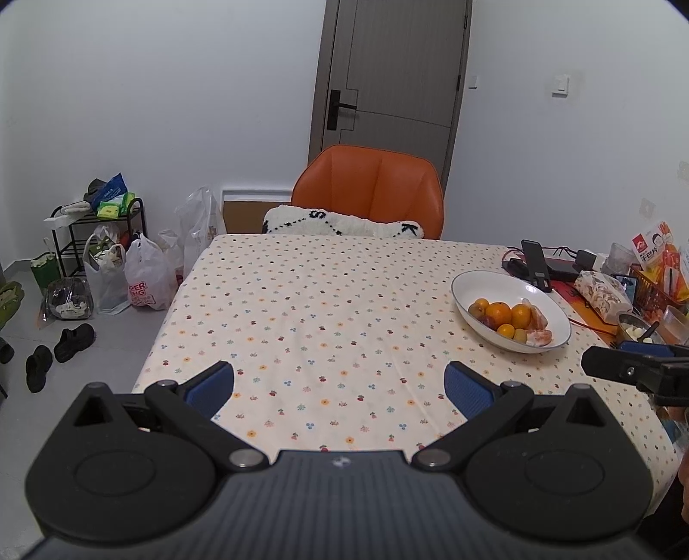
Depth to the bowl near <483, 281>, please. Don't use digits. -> five hundred six millimetres
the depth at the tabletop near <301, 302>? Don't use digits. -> four hundred forty-eight millimetres
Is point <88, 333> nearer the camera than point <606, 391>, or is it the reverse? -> point <606, 391>
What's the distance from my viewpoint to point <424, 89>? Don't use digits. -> one thousand five hundred seventy-six millimetres
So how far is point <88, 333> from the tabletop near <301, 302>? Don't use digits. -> one thousand three hundred ninety-two millimetres
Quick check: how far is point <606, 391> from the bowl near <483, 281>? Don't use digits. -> two hundred eighty-two millimetres
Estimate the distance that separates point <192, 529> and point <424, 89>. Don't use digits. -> two thousand twenty millimetres
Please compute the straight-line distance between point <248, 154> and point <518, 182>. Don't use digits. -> one thousand four hundred ten millimetres
